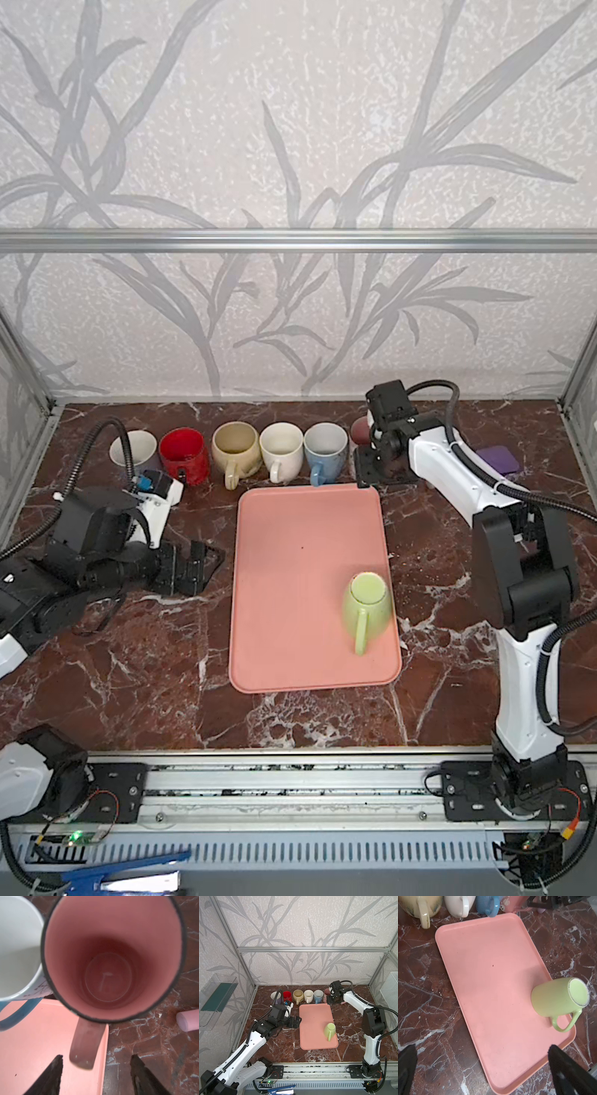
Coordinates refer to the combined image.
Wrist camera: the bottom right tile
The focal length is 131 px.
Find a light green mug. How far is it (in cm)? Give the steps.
Location: (559, 997)
Edge pixels: (544, 1016), (579, 979)
Apparent size = √((579 - 544)² + (1016 - 979)²) = 51 px
Real size ≈ 11.8 cm
Depth = focal length · real size / apparent size = 131 · 11.8 / 51 = 30.3 cm
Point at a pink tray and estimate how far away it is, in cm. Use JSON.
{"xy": [490, 983], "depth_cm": 33.2}
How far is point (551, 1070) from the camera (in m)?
0.09
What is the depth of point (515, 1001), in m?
0.34
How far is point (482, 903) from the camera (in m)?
0.35
